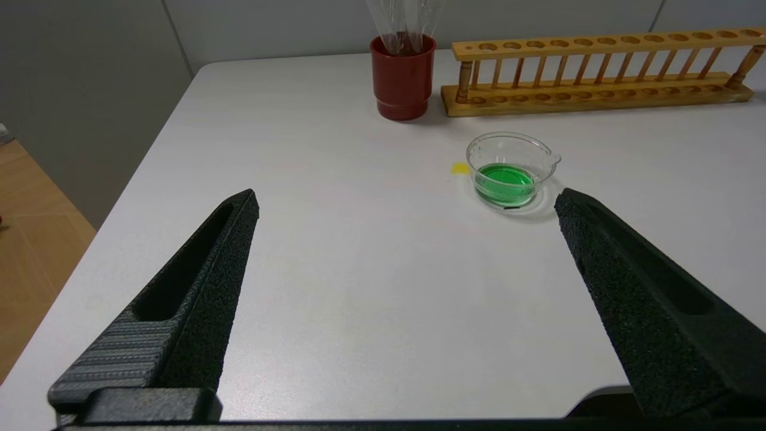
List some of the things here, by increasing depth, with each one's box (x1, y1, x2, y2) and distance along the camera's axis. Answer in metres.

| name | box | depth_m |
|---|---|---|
| clear glass bowl | [466, 132, 561, 210] | 0.420 |
| dark red cup | [370, 35, 436, 120] | 0.477 |
| wooden test tube rack | [441, 28, 766, 117] | 0.511 |

